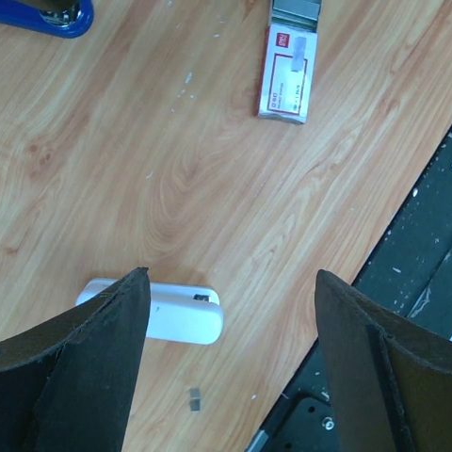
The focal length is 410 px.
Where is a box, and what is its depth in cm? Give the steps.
Position in the image: (290, 49)
Edge pixels: (264, 56), (314, 62)
Size in the image = √((314 − 264)² + (62 − 56)²) = 50 px
Actual size ≈ 3.9 cm
Depth = focal length × actual size / size in the image = 410 × 3.9 / 50 = 32.0 cm
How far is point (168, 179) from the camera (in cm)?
31.8
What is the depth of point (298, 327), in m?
0.36
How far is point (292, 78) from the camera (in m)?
0.31
